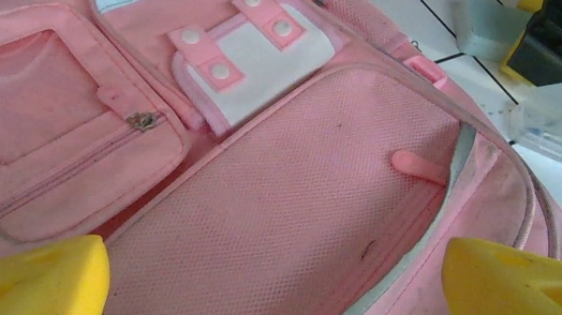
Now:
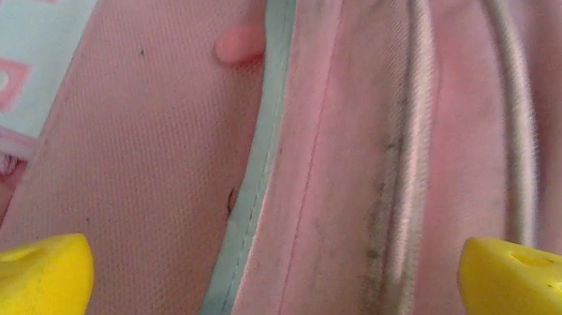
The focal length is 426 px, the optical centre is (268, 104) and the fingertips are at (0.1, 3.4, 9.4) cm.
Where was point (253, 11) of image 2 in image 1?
[426, 151]
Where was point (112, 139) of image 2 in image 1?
[299, 163]
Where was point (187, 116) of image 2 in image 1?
[357, 181]
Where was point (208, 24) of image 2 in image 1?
[392, 138]
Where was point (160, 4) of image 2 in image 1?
[364, 106]
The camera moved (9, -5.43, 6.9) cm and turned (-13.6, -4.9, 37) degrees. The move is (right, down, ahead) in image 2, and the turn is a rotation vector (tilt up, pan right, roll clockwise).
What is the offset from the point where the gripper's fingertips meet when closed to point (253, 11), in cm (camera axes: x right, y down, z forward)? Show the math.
Same point in image 1: (426, 151)
Lens distortion: small
Without the rotation = (426, 151) rotated by (13.6, 4.9, -37) degrees = (435, -68)
Parallax in x = 435 − 253 = 182 px
Pixels from centre = 435 − 268 = 167 px
Depth = (focal length × move right − pixels from centre × move ahead) ÷ parallax = (426 × 9 − 167 × 6.9) ÷ 182 = (3834 − 1152.3) ÷ 182 = 2681.7 ÷ 182 = 14.7 cm
Right of the camera = (x − centre x) × depth ÷ focal length = (253 − 268) × 14.7 ÷ 426 = -0.5 cm
Down from the camera = (y − centre y) × depth ÷ focal length = (11 − 104) × 14.7 ÷ 426 = -3.2 cm
From the fingertips = (right, down, depth) − fingertips = (-0.5, -3.2, 14.7) − (0.1, 3.4, 9.4) = (-0.6, -6.6, 5.3) cm
If I closed now, would that point be between the fingertips? no
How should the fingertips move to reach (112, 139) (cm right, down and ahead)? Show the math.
Same point in image 1: (299, 163)
Lens distortion: small
Without the rotation = (299, 163) rotated by (13.6, 4.9, -37) degrees = (332, 26)
Parallax in x = 332 − 112 = 220 px
Pixels from centre = 332 − 268 = 64 px
Depth = (focal length × move right − pixels from centre × move ahead) ÷ parallax = (426 × 9 − 64 × 6.9) ÷ 220 = (3834 − 441.6) ÷ 220 = 3392.4 ÷ 220 = 15.4 cm
Right of the camera = (x − centre x) × depth ÷ focal length = (112 − 268) × 15.4 ÷ 426 = -5.6 cm
Down from the camera = (y − centre y) × depth ÷ focal length = (139 − 104) × 15.4 ÷ 426 = 1.3 cm
From the fingertips = (right, down, depth) − fingertips = (-5.6, 1.3, 15.4) − (0.1, 3.4, 9.4) = (-5.7, -2.1, 6.0) cm
If I closed now, would that point be between the fingertips? no
